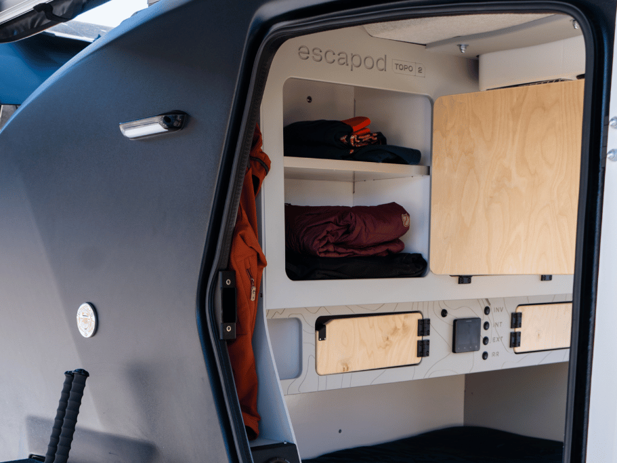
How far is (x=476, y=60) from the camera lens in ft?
8.77

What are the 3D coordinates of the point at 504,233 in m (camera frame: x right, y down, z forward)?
(0.76, 0.01, 2.40)

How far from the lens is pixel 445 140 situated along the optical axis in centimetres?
250

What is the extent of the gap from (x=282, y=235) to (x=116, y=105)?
69cm

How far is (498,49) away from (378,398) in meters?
1.88

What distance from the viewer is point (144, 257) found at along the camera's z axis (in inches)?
66.7

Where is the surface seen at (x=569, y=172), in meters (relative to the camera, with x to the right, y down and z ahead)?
(0.98, -0.22, 2.32)

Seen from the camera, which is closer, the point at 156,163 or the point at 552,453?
the point at 156,163

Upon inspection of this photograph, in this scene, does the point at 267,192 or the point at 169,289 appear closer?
the point at 169,289

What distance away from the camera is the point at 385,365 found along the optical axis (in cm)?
249

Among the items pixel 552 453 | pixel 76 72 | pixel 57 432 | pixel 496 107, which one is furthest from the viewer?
pixel 552 453

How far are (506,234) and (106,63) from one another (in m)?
1.57

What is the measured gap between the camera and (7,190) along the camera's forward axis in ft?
7.25

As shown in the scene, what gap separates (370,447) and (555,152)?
181 cm

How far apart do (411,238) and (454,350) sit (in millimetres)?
514

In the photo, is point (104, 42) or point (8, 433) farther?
point (8, 433)

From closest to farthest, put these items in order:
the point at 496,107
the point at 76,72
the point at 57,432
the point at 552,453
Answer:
the point at 57,432 → the point at 76,72 → the point at 496,107 → the point at 552,453

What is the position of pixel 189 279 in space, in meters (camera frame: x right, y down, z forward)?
(-0.31, 0.12, 1.58)

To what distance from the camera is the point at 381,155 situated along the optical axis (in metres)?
2.44

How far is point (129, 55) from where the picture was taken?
5.90 feet

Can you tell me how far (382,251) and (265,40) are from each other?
122cm

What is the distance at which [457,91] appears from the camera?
8.61 ft

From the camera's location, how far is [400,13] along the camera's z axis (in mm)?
1217
